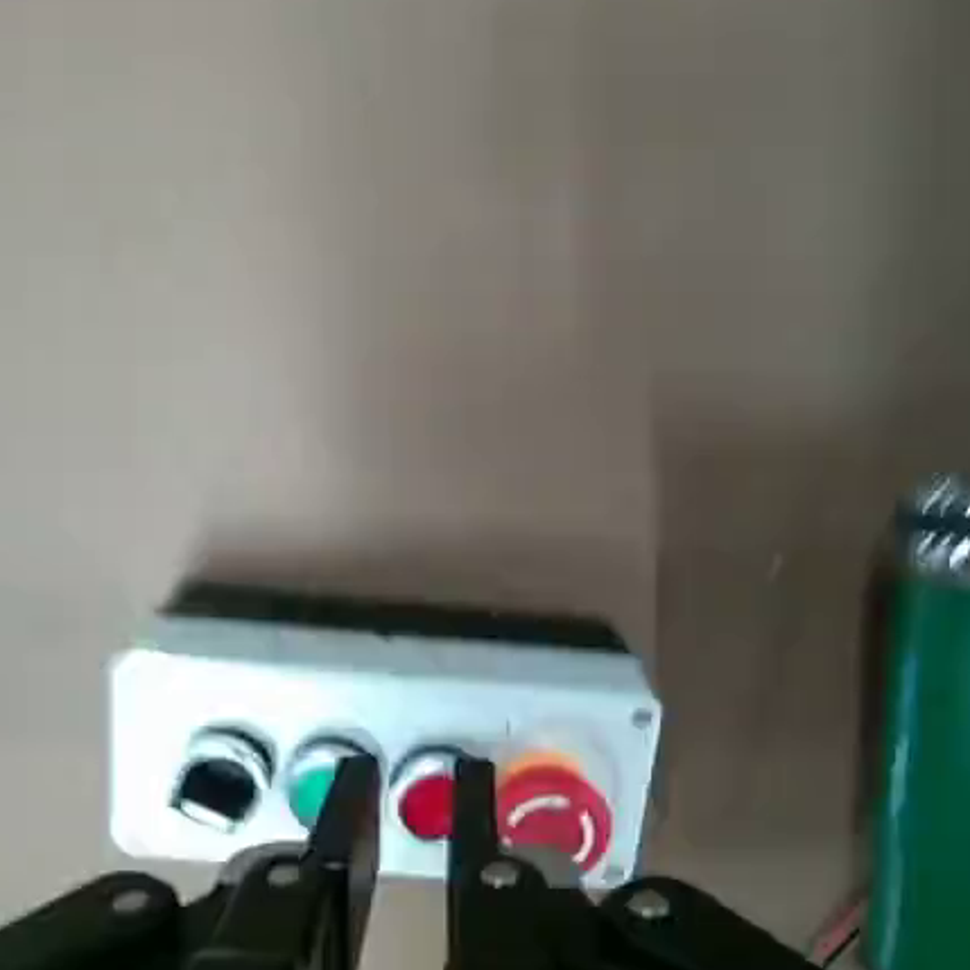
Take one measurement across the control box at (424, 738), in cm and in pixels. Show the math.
True span ≈ 17.2 cm
Edge pixels: (108, 714), (656, 756)
Span in the image = sqrt((656 - 108)^2 + (756 - 714)^2) = 550 px
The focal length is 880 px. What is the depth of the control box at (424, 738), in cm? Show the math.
Depth = focal length * true span / span in the image = 880 * 17.2 / 550 = 27.5 cm
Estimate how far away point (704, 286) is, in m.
0.308
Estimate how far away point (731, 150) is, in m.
0.297
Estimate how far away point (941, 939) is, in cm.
30.7
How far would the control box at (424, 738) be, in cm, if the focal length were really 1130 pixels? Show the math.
Depth = focal length * true span / span in the image = 1130 * 17.2 / 550 = 35.3 cm
